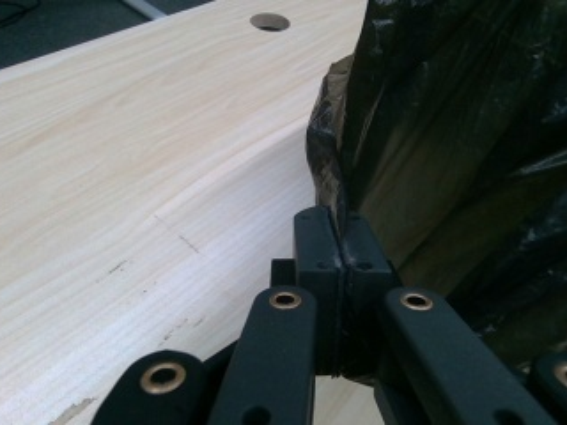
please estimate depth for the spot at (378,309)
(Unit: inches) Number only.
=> 2.9
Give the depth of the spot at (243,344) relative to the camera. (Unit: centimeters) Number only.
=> 6.1
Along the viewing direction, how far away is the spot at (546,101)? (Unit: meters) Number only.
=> 0.095
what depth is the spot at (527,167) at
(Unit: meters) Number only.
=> 0.104
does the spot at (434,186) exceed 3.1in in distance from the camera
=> Yes
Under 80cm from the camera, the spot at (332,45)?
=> Yes
